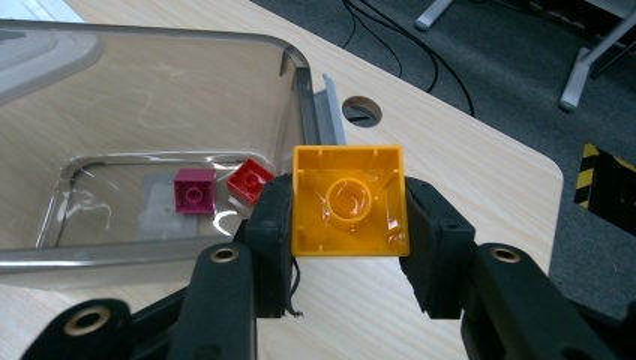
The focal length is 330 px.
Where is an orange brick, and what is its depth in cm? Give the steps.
Pixel: (350, 201)
Edge pixels: (350, 146), (350, 255)
Span in pixels = 255 - 146 = 109 px
Real span ≈ 3.1 cm
Distance = focal length * real span / span in pixels = 330 * 3.1 / 109 = 9.4 cm
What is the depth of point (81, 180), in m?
0.298
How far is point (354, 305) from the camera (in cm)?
28.2
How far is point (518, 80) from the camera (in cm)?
152.4
